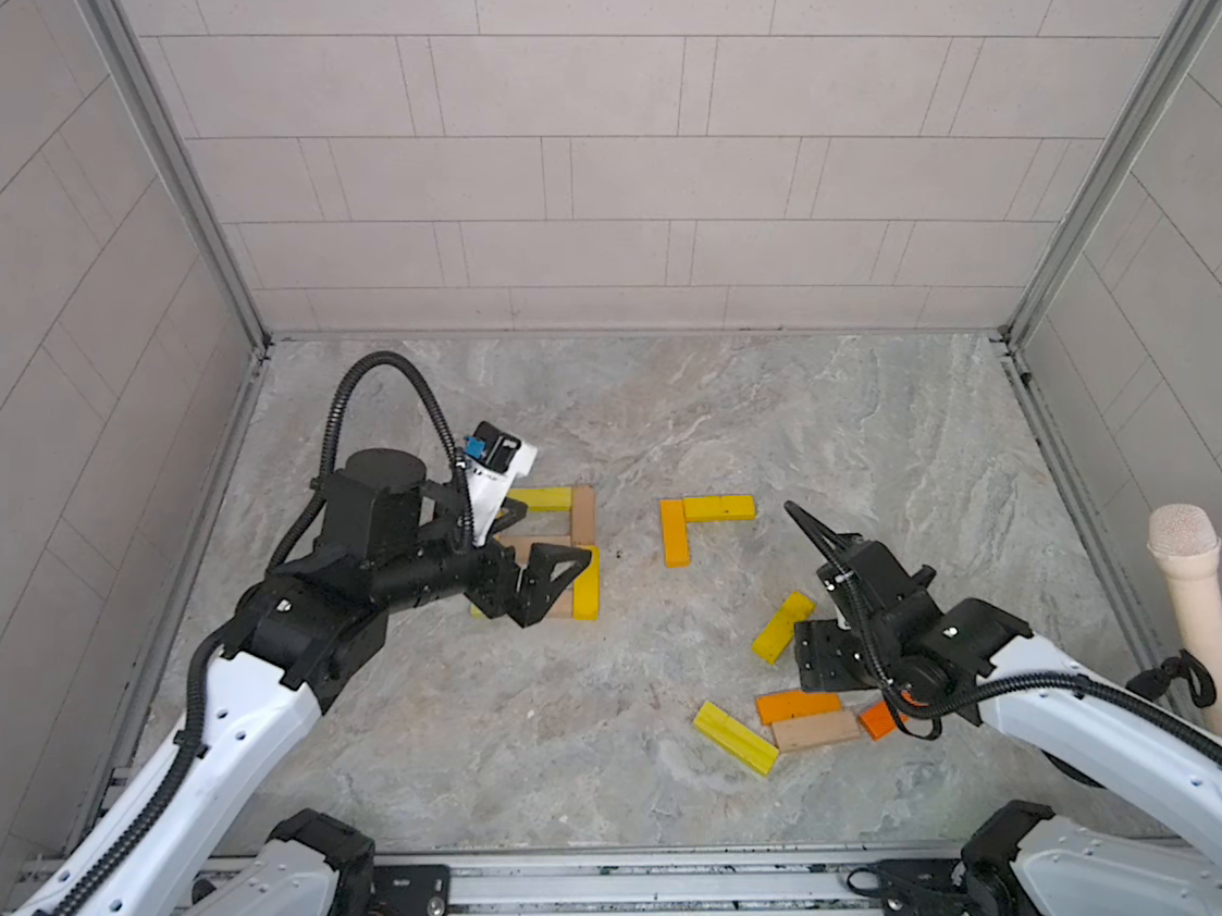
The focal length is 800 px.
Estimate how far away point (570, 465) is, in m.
1.078
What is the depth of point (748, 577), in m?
0.971
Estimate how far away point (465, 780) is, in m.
0.821
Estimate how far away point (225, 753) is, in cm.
45.8
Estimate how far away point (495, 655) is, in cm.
90.5
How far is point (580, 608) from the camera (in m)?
0.928
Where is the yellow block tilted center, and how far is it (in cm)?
(762, 755), 81.8 cm
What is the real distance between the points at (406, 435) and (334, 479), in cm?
56.9
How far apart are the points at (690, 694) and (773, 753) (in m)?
0.104
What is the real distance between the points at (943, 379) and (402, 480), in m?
0.902
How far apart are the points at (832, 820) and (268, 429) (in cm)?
85.1
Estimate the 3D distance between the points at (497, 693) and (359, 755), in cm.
15.4
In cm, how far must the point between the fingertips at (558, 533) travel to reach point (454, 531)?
11.7
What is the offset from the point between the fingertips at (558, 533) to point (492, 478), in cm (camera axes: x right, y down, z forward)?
-4.6, -5.9, -9.6
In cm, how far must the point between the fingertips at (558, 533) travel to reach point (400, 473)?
20.1
